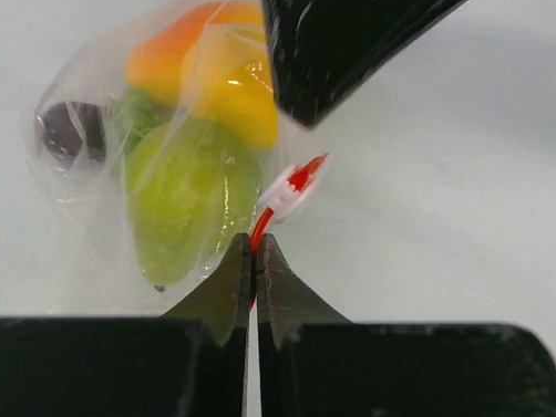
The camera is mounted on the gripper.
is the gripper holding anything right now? Yes, its fingertips are pinched around a thin red strip at the edge of the clear bag.
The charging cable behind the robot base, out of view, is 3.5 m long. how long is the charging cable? The charging cable is 3.5 m long.
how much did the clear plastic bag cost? I can't tell the bag's price from a photo.
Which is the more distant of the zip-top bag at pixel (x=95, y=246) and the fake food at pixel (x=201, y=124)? zip-top bag
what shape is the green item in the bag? It's roughly pear-shaped, with rounded ends.
